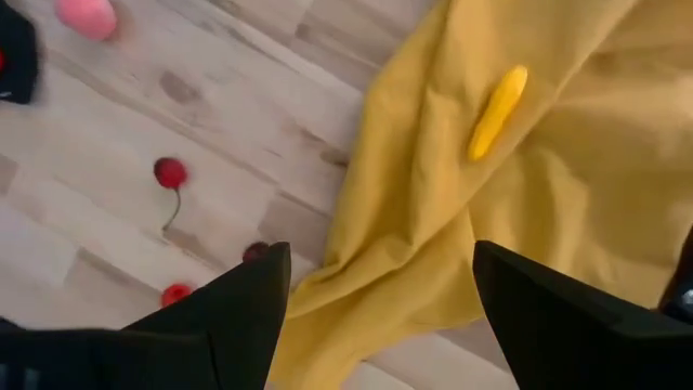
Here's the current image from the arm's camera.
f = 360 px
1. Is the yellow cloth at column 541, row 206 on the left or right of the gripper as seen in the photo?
right
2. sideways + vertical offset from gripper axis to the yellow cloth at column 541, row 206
right: 5.0 inches and down: 1.6 inches
